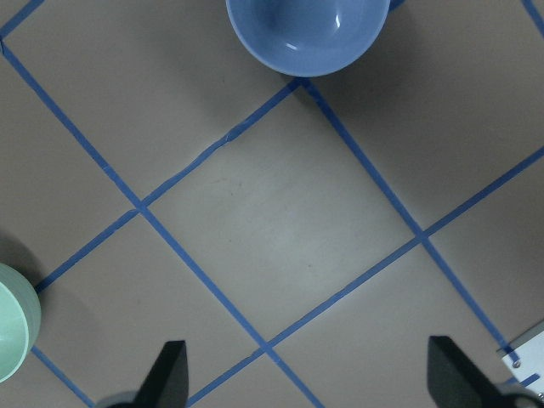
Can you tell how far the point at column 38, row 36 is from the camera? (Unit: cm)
Approximately 42.6 cm.
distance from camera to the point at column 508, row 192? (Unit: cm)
Approximately 46.5 cm.
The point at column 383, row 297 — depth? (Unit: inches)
Approximately 19.3 in.
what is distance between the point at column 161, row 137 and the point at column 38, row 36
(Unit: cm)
Approximately 16.6 cm.
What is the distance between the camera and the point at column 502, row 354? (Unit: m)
Approximately 0.504 m.
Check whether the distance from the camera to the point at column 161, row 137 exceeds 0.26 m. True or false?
True.
